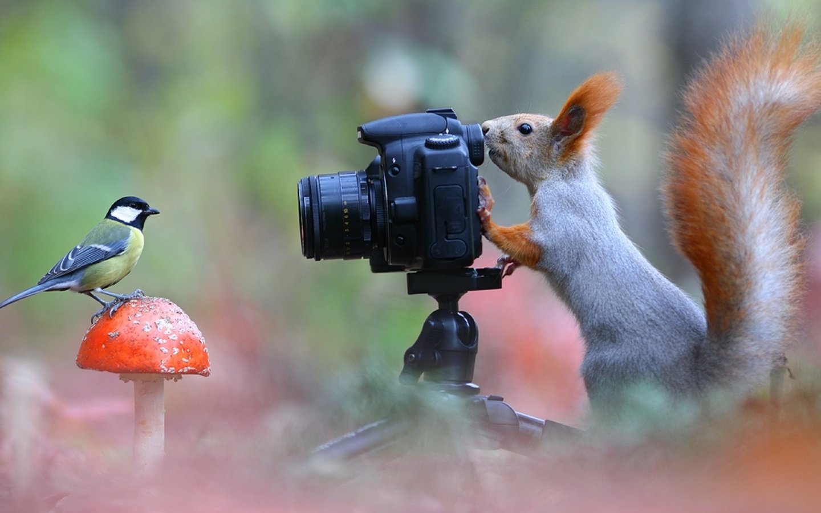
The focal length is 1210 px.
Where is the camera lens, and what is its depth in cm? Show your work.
Location: (336, 216)
Edge pixels: (335, 173), (337, 257)
Size in the image = √((337 - 335)² + (257 - 173)²) = 84 px
Physical size ≈ 5.5 cm
Depth = focal length × physical size / size in the image = 1210 × 5.5 / 84 = 79.2 cm
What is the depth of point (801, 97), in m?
0.759
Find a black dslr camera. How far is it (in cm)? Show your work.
Location: (400, 197)
Edge pixels: (303, 248), (483, 154)
Size in the image = √((483 - 303)² + (248 - 154)²) = 203 px
Physical size ≈ 13.3 cm
Depth = focal length × physical size / size in the image = 1210 × 13.3 / 203 = 79.3 cm
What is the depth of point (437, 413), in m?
0.708
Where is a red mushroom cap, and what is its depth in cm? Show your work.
Location: (145, 341)
Edge pixels: (82, 341), (203, 341)
Size in the image = 203 - 82 = 121 px
Physical size ≈ 7.0 cm
Depth = focal length × physical size / size in the image = 1210 × 7.0 / 121 = 70.0 cm
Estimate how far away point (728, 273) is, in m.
0.753
